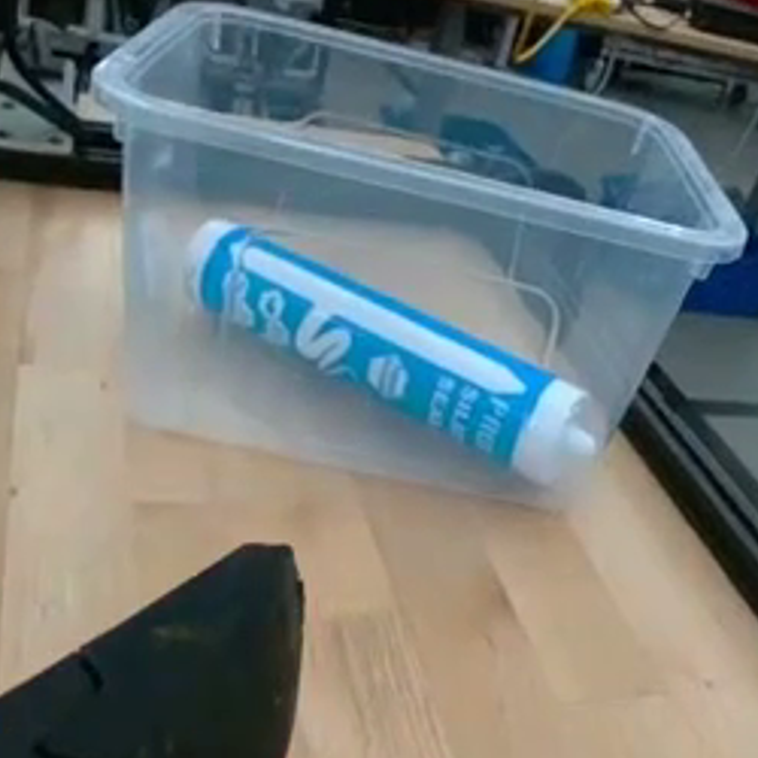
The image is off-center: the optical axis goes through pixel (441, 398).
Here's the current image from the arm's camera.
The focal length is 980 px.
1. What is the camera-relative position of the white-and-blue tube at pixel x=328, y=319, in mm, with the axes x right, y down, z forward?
(-47, -34, 394)
